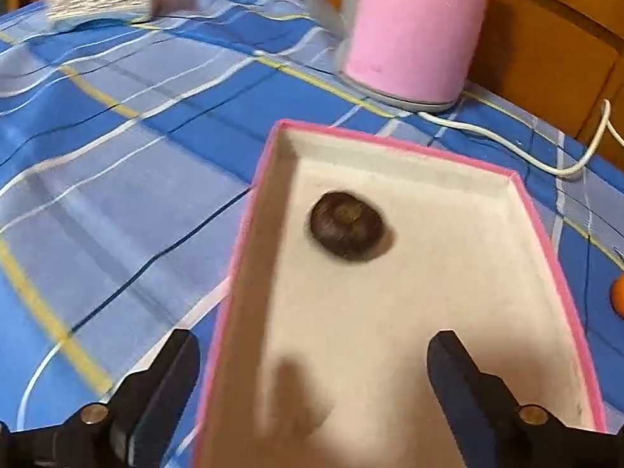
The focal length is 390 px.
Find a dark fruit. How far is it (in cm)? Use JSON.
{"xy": [348, 227], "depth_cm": 21.5}
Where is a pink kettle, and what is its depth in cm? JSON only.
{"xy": [408, 21], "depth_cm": 31.2}
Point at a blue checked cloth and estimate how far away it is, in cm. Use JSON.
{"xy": [73, 175], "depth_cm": 24.3}
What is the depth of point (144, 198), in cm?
24.0
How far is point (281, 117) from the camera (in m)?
0.331
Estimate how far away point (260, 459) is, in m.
0.144
